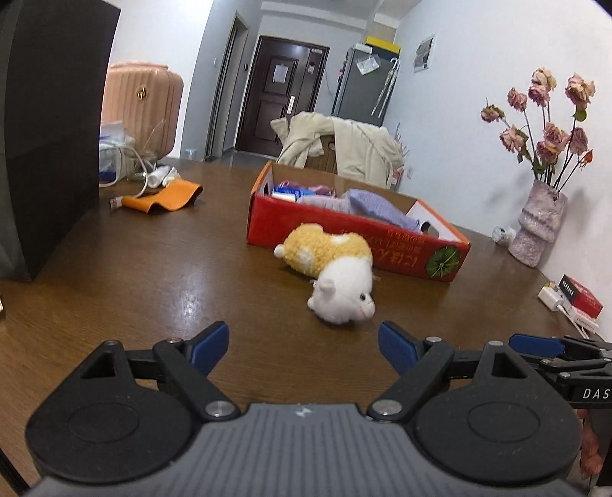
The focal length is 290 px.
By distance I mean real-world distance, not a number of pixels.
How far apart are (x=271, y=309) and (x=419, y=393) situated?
21.9 centimetres

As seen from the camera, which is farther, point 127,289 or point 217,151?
point 217,151

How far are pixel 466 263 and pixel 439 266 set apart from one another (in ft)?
0.578

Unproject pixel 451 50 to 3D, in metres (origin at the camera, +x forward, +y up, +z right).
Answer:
(1.343, 1.359, 0.972)

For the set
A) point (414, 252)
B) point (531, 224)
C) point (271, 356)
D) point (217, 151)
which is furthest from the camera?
point (217, 151)

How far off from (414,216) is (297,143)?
2.449 ft

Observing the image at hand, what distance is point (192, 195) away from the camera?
43.0cm

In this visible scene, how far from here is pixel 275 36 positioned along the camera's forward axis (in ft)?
11.922

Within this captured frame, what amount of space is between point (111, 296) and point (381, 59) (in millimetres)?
3239

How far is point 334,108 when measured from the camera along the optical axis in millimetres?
2832

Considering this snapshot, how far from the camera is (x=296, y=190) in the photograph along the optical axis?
19.18 inches

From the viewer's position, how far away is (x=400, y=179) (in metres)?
2.059

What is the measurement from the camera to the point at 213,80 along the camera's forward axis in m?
2.748

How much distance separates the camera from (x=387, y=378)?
0.738 ft

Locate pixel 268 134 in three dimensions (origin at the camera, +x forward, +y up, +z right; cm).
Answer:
(449.4, 202.5, -61.1)

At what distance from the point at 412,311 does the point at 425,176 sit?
156.8 centimetres

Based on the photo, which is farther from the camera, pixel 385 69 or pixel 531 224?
pixel 385 69

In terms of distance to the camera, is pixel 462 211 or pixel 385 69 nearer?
pixel 462 211

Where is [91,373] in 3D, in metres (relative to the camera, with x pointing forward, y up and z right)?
(0.068, -0.039, -0.070)

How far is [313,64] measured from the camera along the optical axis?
3911 millimetres

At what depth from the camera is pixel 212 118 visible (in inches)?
129.54

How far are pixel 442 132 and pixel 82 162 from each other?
1.746 m

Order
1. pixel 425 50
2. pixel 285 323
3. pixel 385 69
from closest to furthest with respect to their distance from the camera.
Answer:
pixel 285 323, pixel 425 50, pixel 385 69
